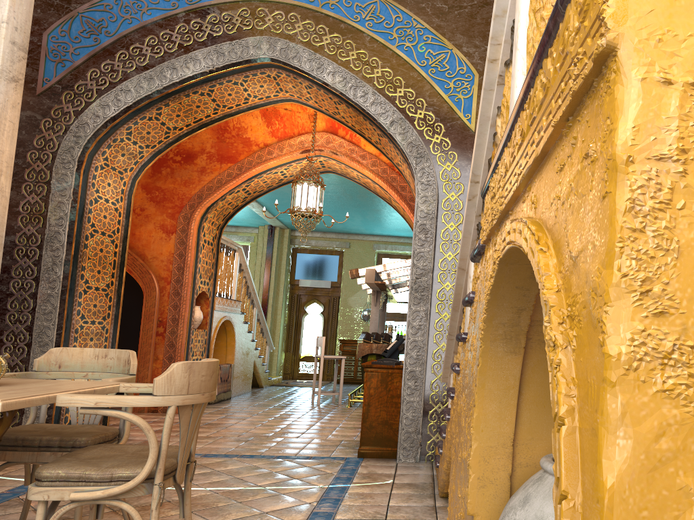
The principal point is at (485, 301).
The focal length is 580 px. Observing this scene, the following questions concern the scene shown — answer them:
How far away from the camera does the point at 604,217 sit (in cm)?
81

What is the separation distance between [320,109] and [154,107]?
1889 mm

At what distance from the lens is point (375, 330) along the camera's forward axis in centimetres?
1205

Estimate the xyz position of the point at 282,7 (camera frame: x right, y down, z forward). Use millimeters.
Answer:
(-2367, -3346, 6559)

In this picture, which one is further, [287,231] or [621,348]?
[287,231]

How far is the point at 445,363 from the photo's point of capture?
5.32m

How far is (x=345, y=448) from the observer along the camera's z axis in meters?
6.90

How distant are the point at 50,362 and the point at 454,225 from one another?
394 centimetres

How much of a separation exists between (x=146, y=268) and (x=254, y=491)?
6.00 m

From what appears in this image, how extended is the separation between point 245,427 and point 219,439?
1011mm

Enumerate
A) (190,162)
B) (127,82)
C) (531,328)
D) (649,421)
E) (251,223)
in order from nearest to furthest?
1. (649,421)
2. (531,328)
3. (127,82)
4. (190,162)
5. (251,223)

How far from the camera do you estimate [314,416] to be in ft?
31.3

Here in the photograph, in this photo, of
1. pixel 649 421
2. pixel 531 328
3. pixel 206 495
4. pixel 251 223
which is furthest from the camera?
pixel 251 223

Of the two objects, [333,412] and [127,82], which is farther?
[333,412]

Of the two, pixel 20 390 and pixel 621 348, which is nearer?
pixel 621 348

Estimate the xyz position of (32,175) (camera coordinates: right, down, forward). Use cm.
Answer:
(-485, -134, 614)

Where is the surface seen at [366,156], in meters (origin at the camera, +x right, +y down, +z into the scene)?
(-2.05, -2.44, 9.69)

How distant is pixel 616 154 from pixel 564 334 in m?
0.30

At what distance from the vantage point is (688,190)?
0.77 meters

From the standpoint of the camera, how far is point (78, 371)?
396 centimetres

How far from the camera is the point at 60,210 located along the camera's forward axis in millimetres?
6056

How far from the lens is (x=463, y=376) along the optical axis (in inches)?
125

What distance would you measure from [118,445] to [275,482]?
7.12 ft
